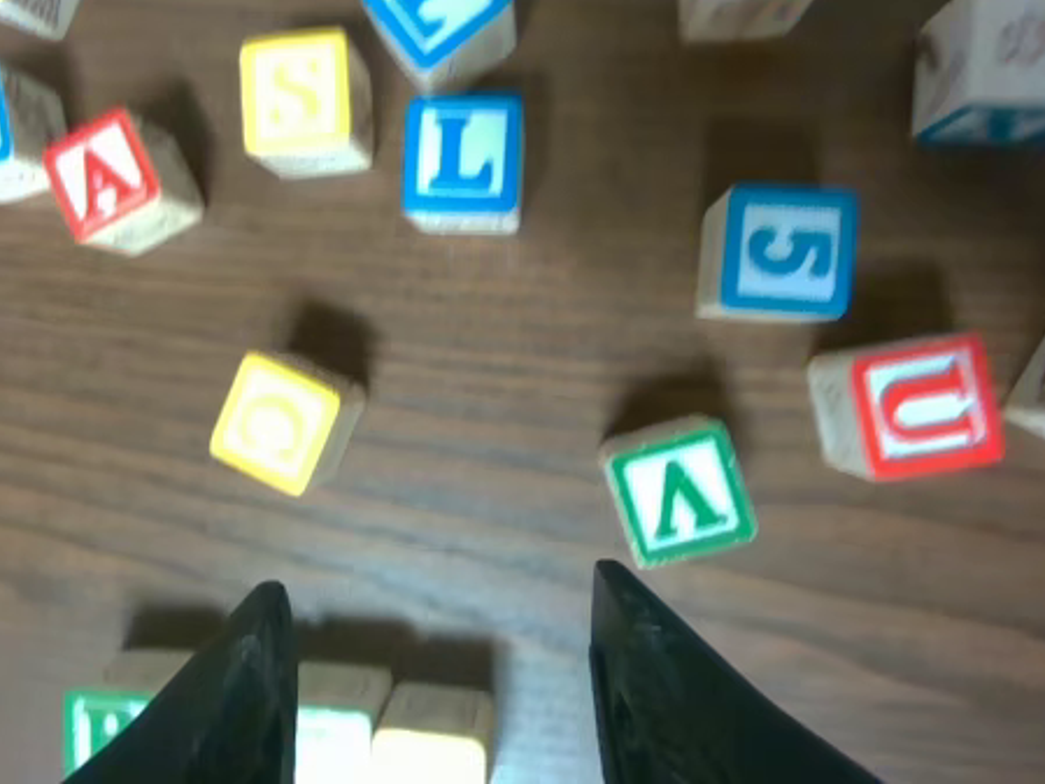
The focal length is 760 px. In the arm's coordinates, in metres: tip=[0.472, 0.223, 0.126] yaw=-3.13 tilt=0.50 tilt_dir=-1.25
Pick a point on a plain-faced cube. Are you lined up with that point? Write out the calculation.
Plain-faced cube: at (1020, 43)
Going straight down, the gripper lands at: (494, 499)
Offset right in the picture ≈ 0.125 m
Offset up in the picture ≈ 0.115 m
Picture right, in the arm's axes = (cos(yaw), sin(yaw)) = (cos(-3.13), sin(-3.13)) = (-1.000, -0.012)
Picture up, in the arm's axes = (-sin(yaw), cos(yaw)) = (0.012, -1.000)
Move = offset right × picture right + offset up × picture up = 0.125 × (-1.000, -0.012) + 0.115 × (0.012, -1.000) = (-0.124, -0.117) m
New position = tip + move = (0.472, 0.223) + (-0.124, -0.117) = (0.348, 0.106) m
Length of the move = √((-0.124)² + (-0.117)²) = 0.170 m
Lined up (within 0.02 m)? 0.170 ≥ 0.02, so no
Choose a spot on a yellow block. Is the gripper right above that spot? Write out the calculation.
Yellow block: at (280, 410)
Going straight down, the gripper lands at: (494, 499)
Offset right in the picture ≈ -0.055 m
Offset up in the picture ≈ 0.027 m
Picture right, in the arm's axes = (cos(yaw), sin(yaw)) = (cos(-3.13), sin(-3.13)) = (-1.000, -0.012)
Picture up, in the arm's axes = (-sin(yaw), cos(yaw)) = (0.012, -1.000)
Move = offset right × picture right + offset up × picture up = -0.055 × (-1.000, -0.012) + 0.027 × (0.012, -1.000) = (0.055, -0.026) m
New position = tip + move = (0.472, 0.223) + (0.055, -0.026) = (0.527, 0.197) m
Length of the move = √(0.055² + (-0.026)²) = 0.061 m
Lined up (within 0.02 m)? 0.061 ≥ 0.02, so no
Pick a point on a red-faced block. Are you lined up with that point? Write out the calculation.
Red-faced block: at (901, 396)
Going straight down, the gripper lands at: (494, 499)
Offset right in the picture ≈ 0.099 m
Offset up in the picture ≈ 0.032 m
Picture right, in the arm's axes = (cos(yaw), sin(yaw)) = (cos(-3.13), sin(-3.13)) = (-1.000, -0.012)
Picture up, in the arm's axes = (-sin(yaw), cos(yaw)) = (0.012, -1.000)
Move = offset right × picture right + offset up × picture up = 0.099 × (-1.000, -0.012) + 0.032 × (0.012, -1.000) = (-0.099, -0.033) m
New position = tip + move = (0.472, 0.223) + (-0.099, -0.033) = (0.373, 0.190) m
Length of the move = √((-0.099)² + (-0.033)²) = 0.104 m
Lined up (within 0.02 m)? 0.104 ≥ 0.02, so no
